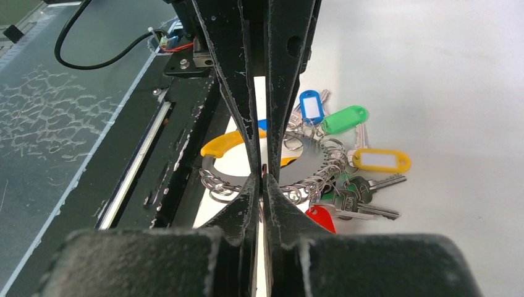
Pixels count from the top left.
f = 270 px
Query: What's the sideways direction that gets the gripper clear of the yellow key tag at pixel column 372, row 159?
Result: Left
Query: In image coordinates, must the blue tag at pixel column 310, row 96 move up or down to reach the red tag at pixel column 317, row 213?
Result: Down
Query: From the blue tag at pixel column 310, row 96, in which camera directions and by how much does the yellow key tag at pixel column 372, row 159 lie? Left/right, up/down, forward/back please. Round it.
Result: 5 centimeters right, then 6 centimeters down, then 4 centimeters back
Query: If the gripper wants to line up with the red tag at pixel column 317, row 213, which way should it move laterally?
Result: Right
